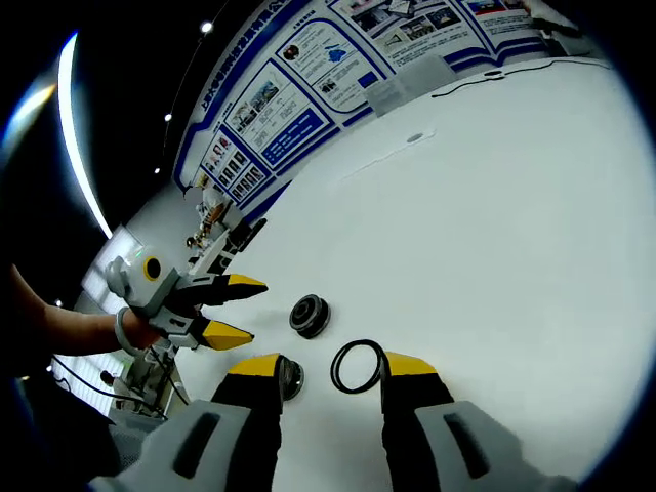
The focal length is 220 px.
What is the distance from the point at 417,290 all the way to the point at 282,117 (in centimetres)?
255.8

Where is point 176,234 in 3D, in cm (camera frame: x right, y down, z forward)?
(-315.5, -38.8, 358.5)

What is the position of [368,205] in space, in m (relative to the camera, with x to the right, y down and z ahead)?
(0.054, -0.072, 0.317)

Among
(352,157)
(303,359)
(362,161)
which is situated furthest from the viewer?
(352,157)

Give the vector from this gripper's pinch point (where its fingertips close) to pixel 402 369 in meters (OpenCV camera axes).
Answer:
(0.029, -0.007, -0.037)

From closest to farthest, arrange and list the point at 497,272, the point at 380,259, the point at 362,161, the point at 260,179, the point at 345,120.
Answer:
the point at 497,272, the point at 380,259, the point at 362,161, the point at 345,120, the point at 260,179

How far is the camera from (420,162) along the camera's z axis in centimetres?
30.1

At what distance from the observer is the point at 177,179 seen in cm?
354.8

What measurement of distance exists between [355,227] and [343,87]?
2.06 meters

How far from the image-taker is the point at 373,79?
4.906ft

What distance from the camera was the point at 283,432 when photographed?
135 mm

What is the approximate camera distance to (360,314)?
0.18m

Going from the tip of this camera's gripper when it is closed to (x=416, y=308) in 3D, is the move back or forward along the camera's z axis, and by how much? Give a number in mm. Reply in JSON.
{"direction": "forward", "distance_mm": 25}

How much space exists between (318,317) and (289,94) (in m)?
2.42

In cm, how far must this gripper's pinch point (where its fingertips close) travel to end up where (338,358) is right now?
4.4

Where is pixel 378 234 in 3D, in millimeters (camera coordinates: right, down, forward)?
(54, -22, 249)

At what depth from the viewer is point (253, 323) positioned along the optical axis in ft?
0.99

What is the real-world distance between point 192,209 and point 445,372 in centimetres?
494.9

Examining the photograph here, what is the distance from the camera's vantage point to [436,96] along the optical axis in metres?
0.56

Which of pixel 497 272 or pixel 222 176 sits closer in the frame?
pixel 497 272

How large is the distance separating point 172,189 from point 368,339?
5179 millimetres

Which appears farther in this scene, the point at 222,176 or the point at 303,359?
the point at 222,176

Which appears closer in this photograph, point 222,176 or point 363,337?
point 363,337

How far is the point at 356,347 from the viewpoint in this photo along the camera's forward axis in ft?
0.53

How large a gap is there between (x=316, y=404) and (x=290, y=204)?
62.0cm

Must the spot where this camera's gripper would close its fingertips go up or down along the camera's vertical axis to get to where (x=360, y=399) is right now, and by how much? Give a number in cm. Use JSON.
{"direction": "down", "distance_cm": 3.9}

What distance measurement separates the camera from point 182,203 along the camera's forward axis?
3.76 meters
